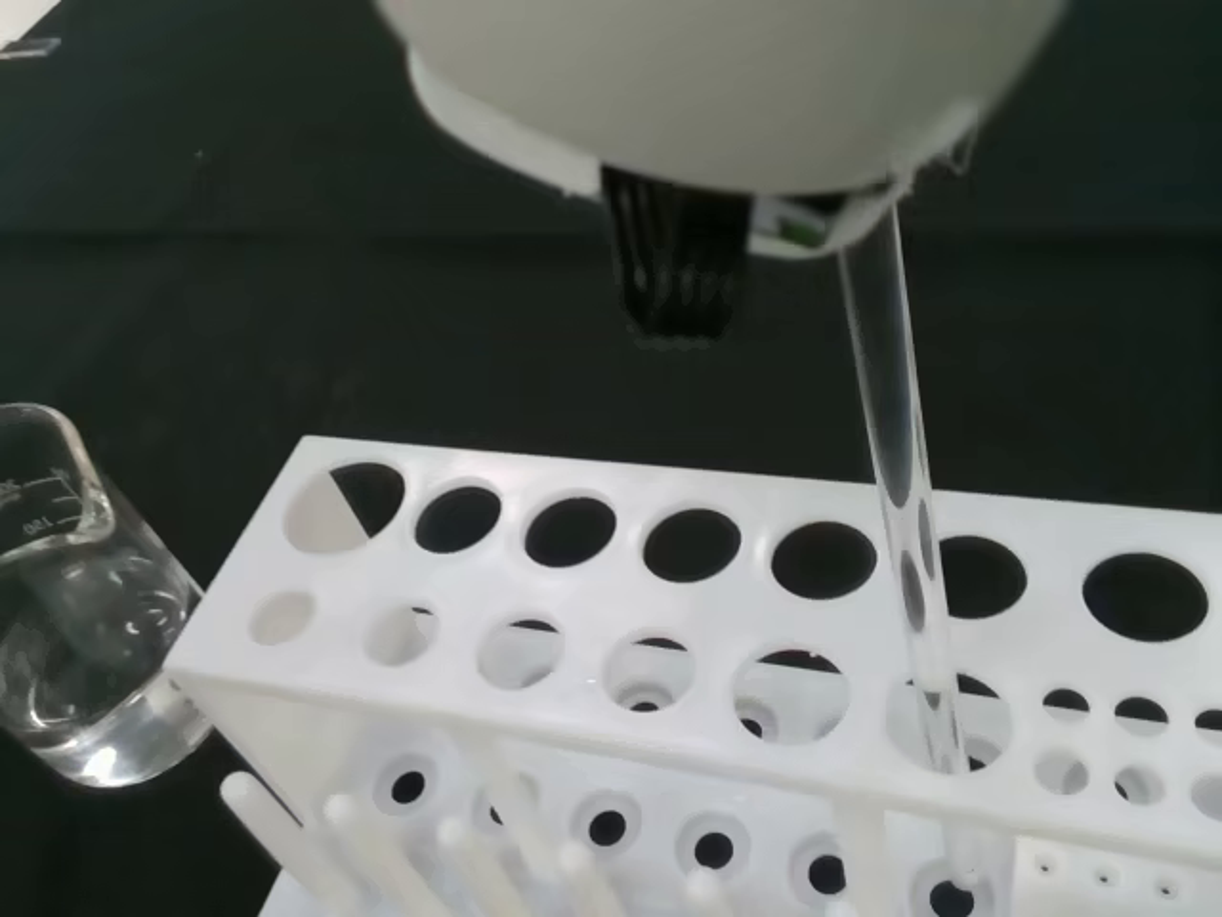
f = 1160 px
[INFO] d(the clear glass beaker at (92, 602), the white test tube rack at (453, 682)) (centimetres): 13
